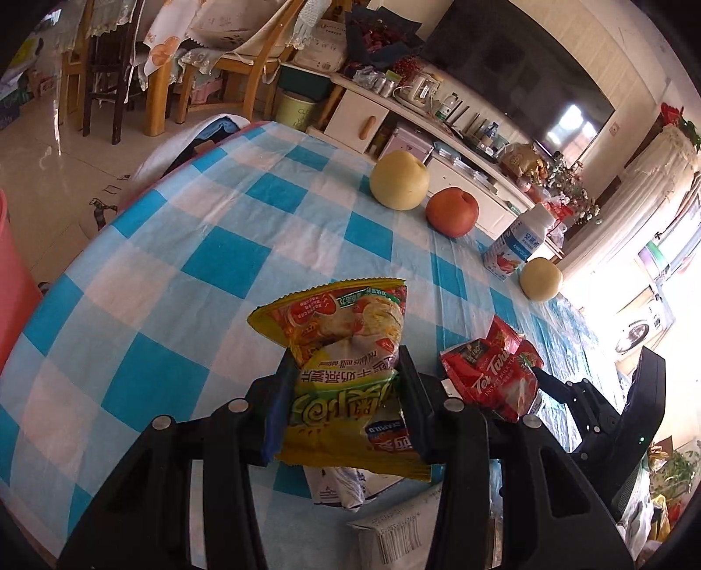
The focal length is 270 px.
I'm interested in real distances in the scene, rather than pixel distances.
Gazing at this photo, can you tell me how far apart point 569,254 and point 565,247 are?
7.6 centimetres

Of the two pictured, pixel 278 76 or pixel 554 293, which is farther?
pixel 278 76

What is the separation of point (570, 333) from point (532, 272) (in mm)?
216

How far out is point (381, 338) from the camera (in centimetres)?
10.7

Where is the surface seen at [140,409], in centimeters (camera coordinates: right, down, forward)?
(-11.6, 6.9, 10.6)

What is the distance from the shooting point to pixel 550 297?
1.223ft

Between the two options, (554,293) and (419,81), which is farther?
(419,81)

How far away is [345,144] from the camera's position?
1.28 metres

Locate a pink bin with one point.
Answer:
(13, 272)

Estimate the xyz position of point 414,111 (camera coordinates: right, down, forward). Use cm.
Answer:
(35.2, -90.0, 114.0)

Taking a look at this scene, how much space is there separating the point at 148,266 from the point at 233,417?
0.499ft

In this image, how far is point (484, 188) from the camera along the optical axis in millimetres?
1284

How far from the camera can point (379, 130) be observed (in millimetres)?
1235

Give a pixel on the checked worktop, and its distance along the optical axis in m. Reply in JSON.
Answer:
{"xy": [184, 245], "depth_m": 0.181}

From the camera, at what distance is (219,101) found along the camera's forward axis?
1.31 metres

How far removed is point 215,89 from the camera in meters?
1.23

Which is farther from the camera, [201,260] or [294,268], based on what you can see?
[294,268]

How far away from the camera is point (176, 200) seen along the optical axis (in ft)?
0.66

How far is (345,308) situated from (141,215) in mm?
192

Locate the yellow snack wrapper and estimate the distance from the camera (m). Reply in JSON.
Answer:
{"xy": [342, 377], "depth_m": 0.096}
